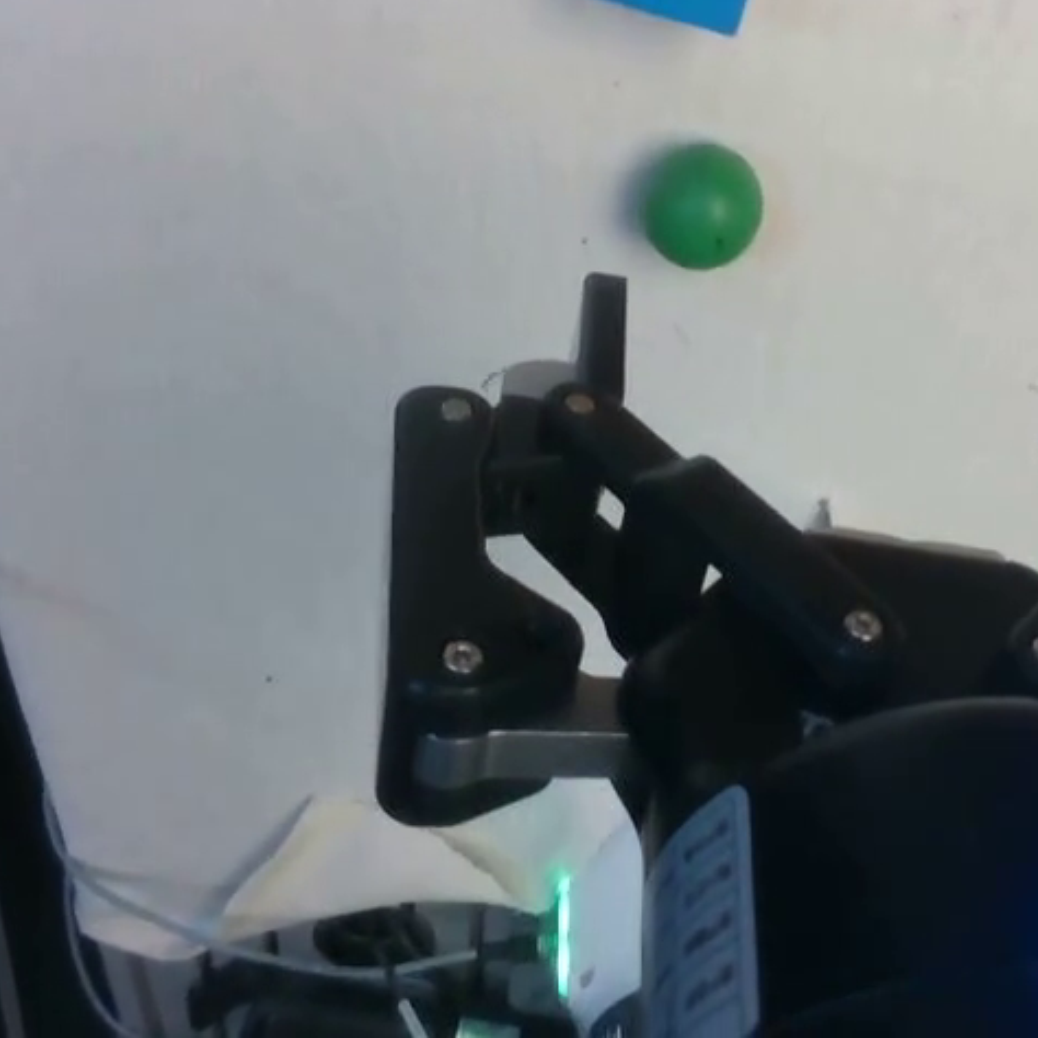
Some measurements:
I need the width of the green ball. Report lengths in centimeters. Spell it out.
Four centimetres.

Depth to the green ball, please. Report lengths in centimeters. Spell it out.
Forty-six centimetres.

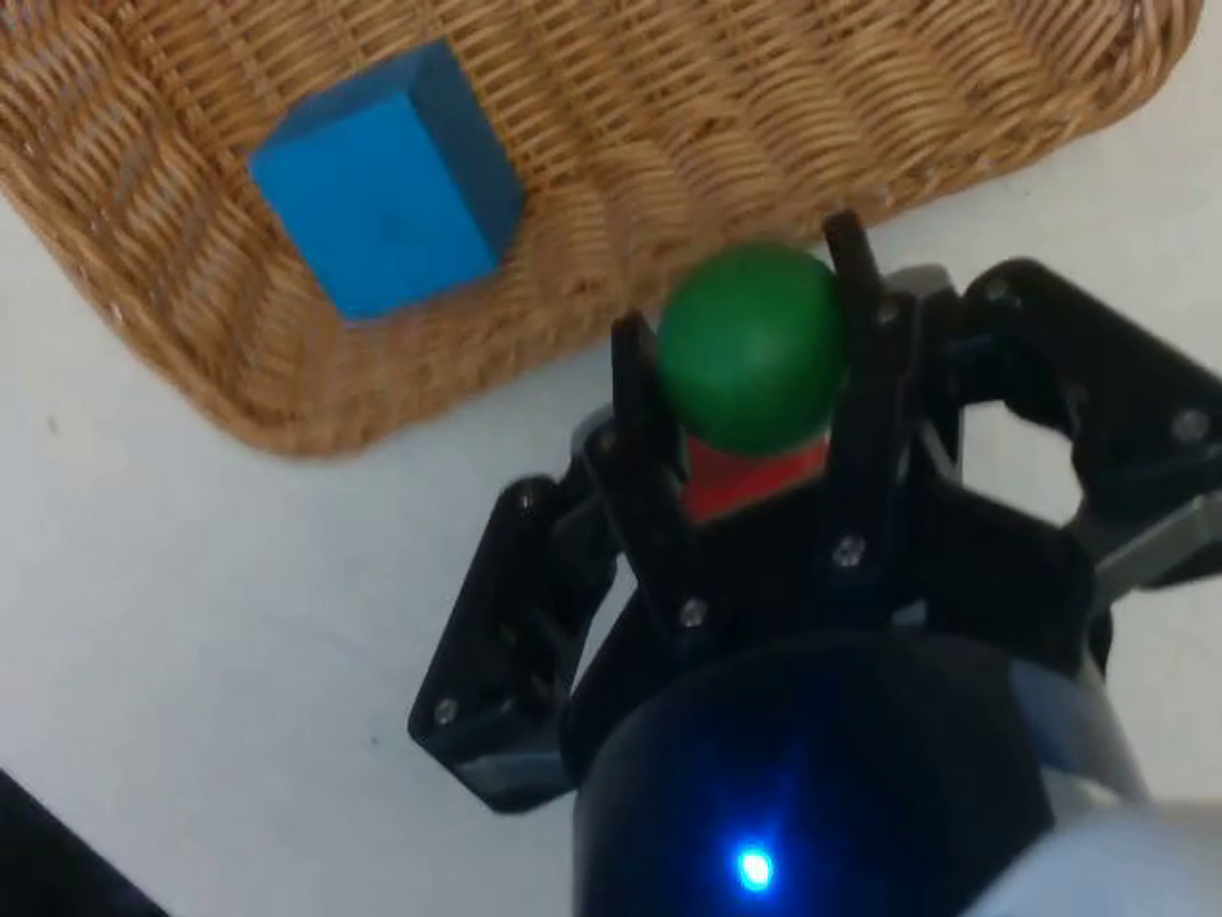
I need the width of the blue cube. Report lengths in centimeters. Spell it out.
Seven centimetres.

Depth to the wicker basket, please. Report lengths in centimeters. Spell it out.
Thirty-four centimetres.

